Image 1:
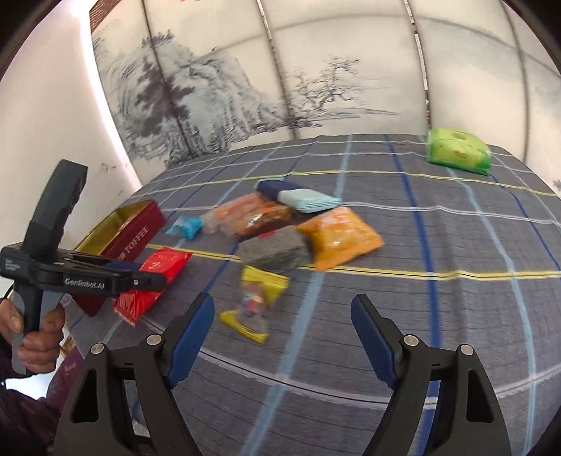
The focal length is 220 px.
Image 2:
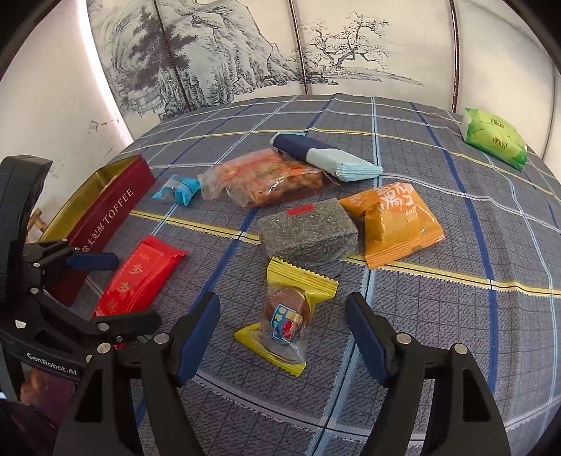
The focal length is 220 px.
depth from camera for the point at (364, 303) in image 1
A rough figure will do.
93 mm.

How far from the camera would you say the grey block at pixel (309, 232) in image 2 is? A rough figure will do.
134 mm.

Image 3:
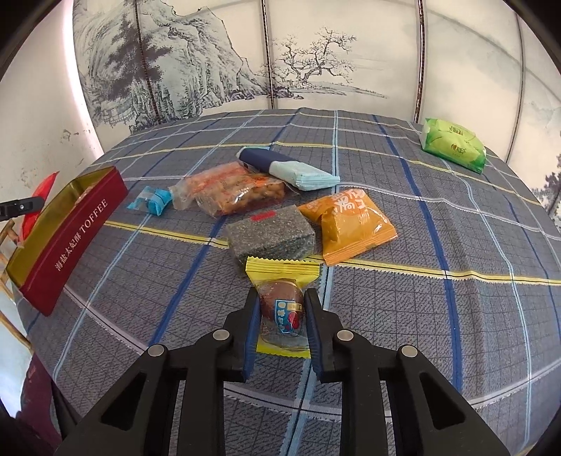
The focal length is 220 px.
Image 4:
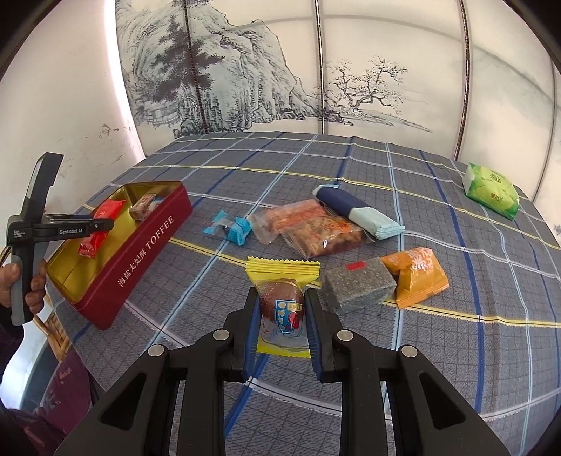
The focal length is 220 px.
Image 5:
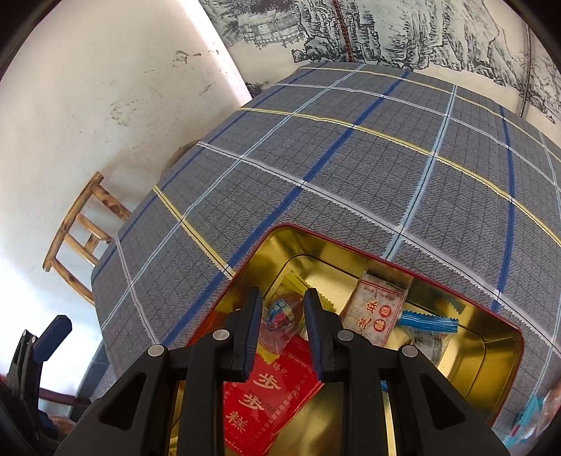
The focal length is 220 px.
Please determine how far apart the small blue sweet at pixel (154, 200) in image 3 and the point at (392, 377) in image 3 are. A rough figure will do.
258 mm.

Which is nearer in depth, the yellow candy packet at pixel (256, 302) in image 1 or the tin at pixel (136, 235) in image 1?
The yellow candy packet.

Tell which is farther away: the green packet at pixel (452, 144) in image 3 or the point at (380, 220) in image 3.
The green packet at pixel (452, 144) in image 3.

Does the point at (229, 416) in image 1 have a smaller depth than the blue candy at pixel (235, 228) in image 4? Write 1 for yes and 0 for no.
1

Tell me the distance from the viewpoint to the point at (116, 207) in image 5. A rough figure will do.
536 mm.

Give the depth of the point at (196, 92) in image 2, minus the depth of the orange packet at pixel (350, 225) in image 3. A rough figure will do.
521 mm.

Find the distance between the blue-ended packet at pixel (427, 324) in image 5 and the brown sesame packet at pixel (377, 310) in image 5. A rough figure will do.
34 mm.

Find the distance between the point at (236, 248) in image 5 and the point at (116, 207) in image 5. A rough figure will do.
598 mm.

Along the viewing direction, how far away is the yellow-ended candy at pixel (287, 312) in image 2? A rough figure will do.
104 mm.

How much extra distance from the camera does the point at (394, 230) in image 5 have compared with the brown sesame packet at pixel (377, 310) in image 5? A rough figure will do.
46 mm.

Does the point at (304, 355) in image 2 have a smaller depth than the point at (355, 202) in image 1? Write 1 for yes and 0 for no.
1

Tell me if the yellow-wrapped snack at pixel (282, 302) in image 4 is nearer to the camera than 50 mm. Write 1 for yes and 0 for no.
0

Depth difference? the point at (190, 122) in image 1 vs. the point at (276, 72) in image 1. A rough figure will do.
193 mm.

